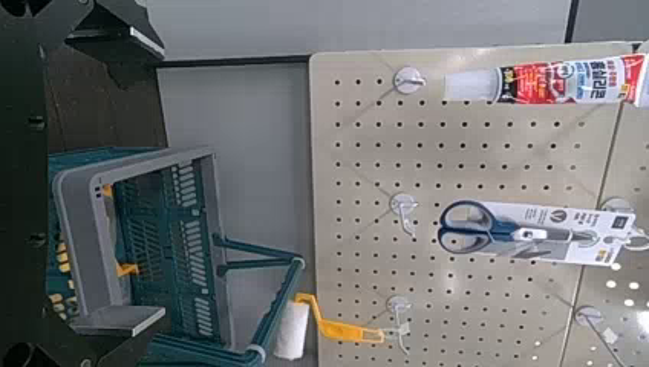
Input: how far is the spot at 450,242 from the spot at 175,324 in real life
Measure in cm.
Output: around 42.8 cm
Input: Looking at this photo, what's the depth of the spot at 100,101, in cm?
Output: around 42.7 cm
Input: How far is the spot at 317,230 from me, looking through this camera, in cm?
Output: around 52.5 cm
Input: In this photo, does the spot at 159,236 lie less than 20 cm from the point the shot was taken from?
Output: no
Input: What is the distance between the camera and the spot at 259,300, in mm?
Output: around 625 mm
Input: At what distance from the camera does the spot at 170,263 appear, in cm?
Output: around 46.3 cm
